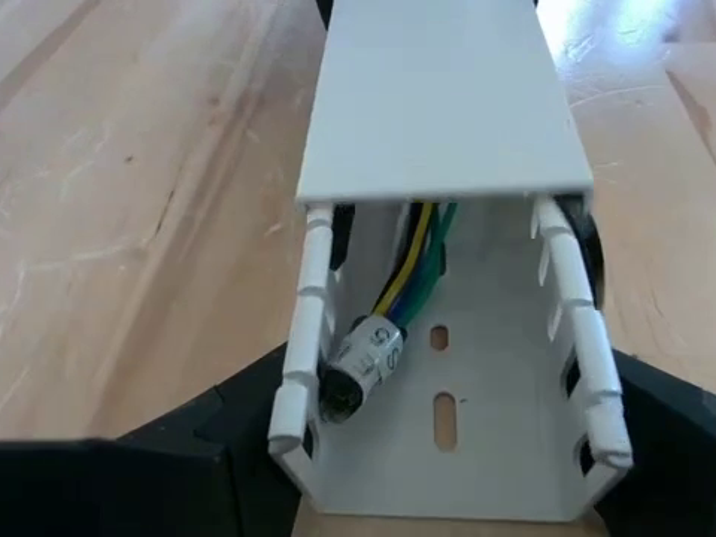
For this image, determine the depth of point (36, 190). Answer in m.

0.166 m from the camera.

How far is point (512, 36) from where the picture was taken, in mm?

Close to 109 mm.

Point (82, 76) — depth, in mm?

Depth: 209 mm.

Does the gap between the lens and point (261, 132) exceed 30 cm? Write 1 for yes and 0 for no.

0

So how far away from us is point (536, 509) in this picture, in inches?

Around 3.6 in.

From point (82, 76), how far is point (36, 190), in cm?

Looks like 7.0 cm.

